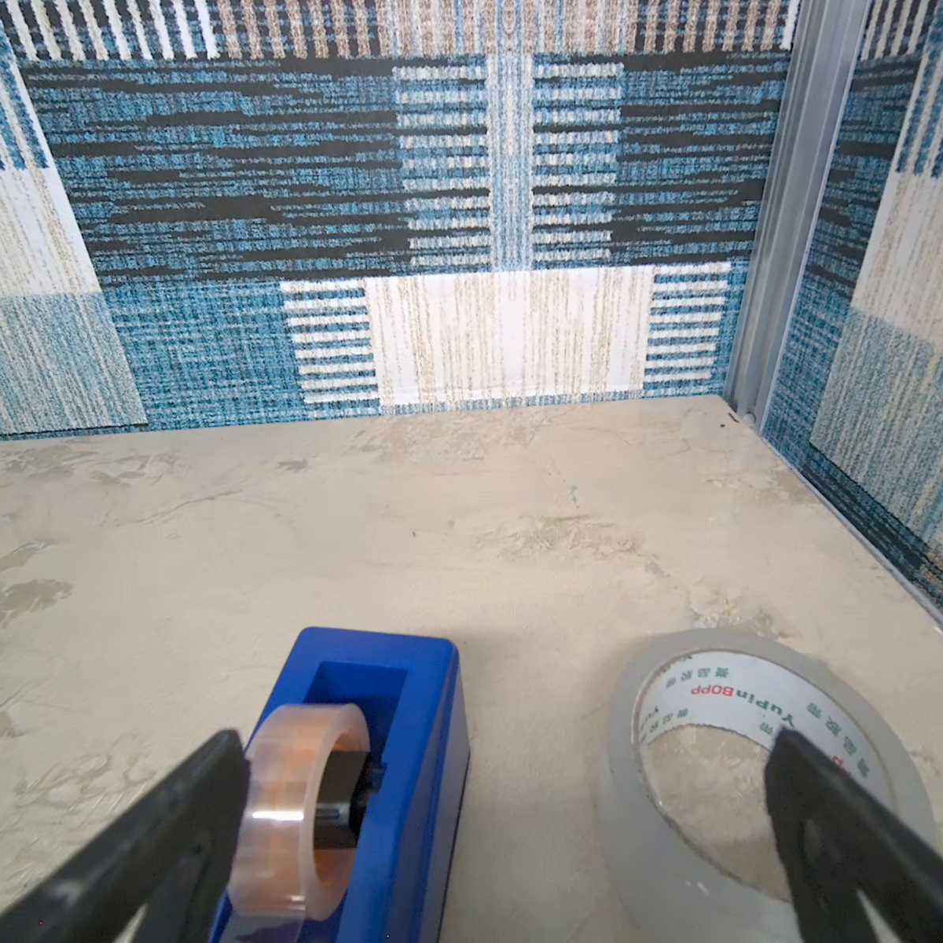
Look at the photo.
Give the along-axis distance from the fingertip plane to the blue tape dispenser at pixel (407, 735).
A. 90 mm B. 178 mm C. 46 mm

C

Determine the left-right offset of the blue tape dispenser at pixel (407, 735) from the fingertips.
A. right: 31 mm B. left: 31 mm

B

